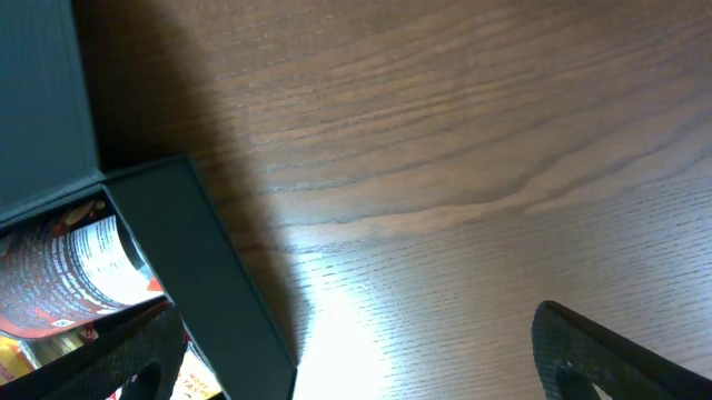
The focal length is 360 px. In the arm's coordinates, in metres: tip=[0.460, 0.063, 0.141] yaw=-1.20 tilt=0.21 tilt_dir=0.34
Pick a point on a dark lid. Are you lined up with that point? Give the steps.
Dark lid: at (48, 142)
Spot straight below the gripper: (352, 201)
Gap right in the picture ≈ -0.142 m
Gap up in the picture ≈ 0.044 m
Picture right, in the arm's axes = (cos(yaw), sin(yaw)) = (cos(-1.20), sin(-1.20)) = (0.362, -0.932)
Picture up, in the arm's axes = (-sin(yaw), cos(yaw)) = (0.932, 0.362)
Move = gap right × picture right + gap up × picture up = -0.142 × (0.362, -0.932) + 0.044 × (0.932, 0.362) = (-0.010, 0.148) m
Goal = tip + move = (0.460, 0.063) + (-0.010, 0.148) = (0.450, 0.211) m
Distance to move = √((-0.010)² + 0.148²) = 0.148 m
Lined up (within 0.02 m)? 0.148 ≥ 0.02, so no
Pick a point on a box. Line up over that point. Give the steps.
Box: at (52, 171)
Spot straight below the gripper: (352, 201)
Gap right in the picture ≈ -0.137 m
Gap up in the picture ≈ 0.031 m
Picture right, in the arm's axes = (cos(yaw), sin(yaw)) = (cos(-1.20), sin(-1.20)) = (0.362, -0.932)
Picture up, in the arm's axes = (-sin(yaw), cos(yaw)) = (0.932, 0.362)
Move = gap right × picture right + gap up × picture up = -0.137 × (0.362, -0.932) + 0.031 × (0.932, 0.362) = (-0.021, 0.139) m
Goal = tip + move = (0.460, 0.063) + (-0.021, 0.139) = (0.439, 0.202) m
Distance to move = √((-0.021)² + 0.139²) = 0.141 m
Already lined up (within 0.02 m)? 0.141 ≥ 0.02, so no
